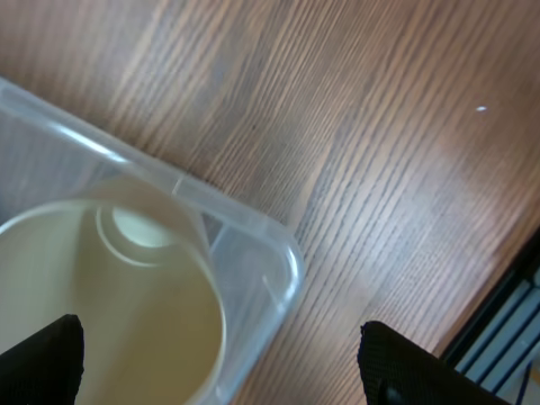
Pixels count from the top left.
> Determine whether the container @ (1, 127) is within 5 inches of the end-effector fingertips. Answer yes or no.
no
